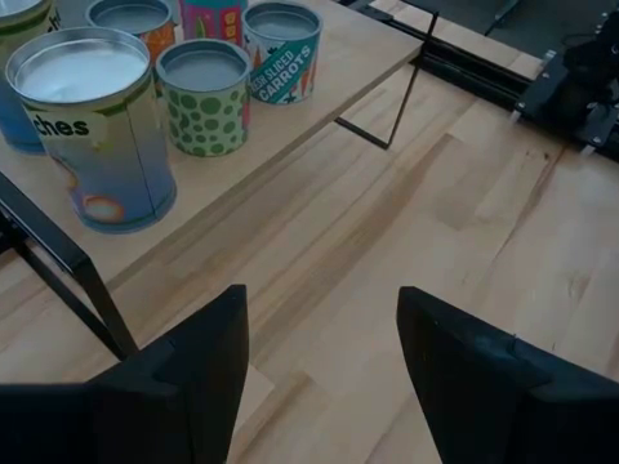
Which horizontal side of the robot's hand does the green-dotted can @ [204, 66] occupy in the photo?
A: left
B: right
A

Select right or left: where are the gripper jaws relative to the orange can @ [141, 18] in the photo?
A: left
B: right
B

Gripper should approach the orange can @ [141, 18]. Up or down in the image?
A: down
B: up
B

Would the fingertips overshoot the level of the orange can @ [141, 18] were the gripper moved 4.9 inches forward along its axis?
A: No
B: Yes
A

